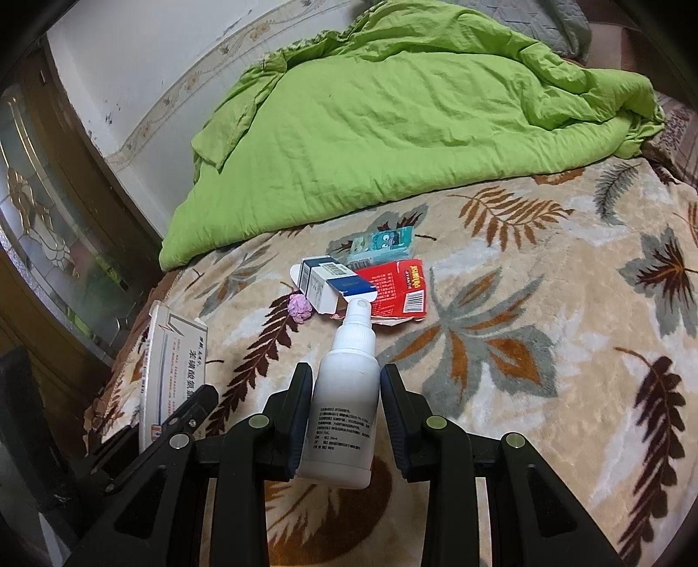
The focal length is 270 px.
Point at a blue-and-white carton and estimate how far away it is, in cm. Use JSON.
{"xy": [330, 282], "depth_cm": 24.0}
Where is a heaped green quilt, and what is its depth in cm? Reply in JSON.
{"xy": [392, 117], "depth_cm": 39.0}
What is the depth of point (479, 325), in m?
0.20
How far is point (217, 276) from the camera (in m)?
0.46
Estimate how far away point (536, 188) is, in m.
0.27
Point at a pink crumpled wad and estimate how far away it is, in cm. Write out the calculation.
Location: (301, 308)
Edges: (289, 297), (309, 318)
Apparent size = sqrt((309 - 289)^2 + (318 - 297)^2) = 29 px
Real size: about 3.1 cm
Distance from the camera = focal length * real size / apparent size = 270 * 3.1 / 29 = 28.9 cm
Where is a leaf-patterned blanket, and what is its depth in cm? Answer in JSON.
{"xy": [545, 331], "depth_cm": 16.0}
